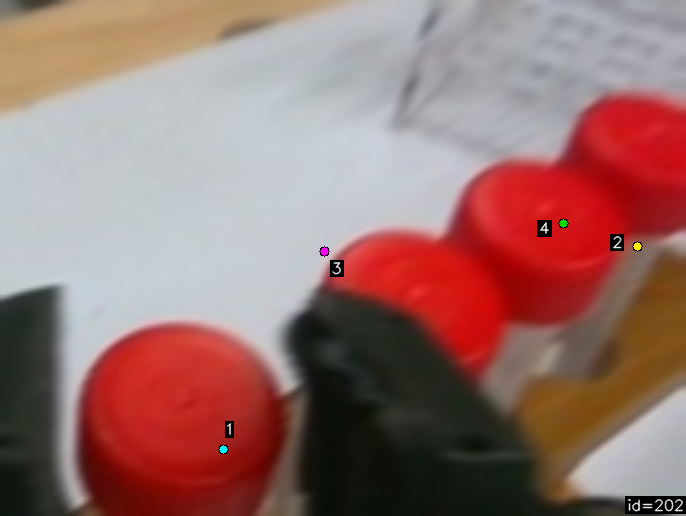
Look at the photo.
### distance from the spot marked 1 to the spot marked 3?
25.9 cm

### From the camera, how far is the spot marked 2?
16.2 cm

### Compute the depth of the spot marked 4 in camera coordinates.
13.6 cm

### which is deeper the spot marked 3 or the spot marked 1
the spot marked 3

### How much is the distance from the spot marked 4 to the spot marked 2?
3.0 cm

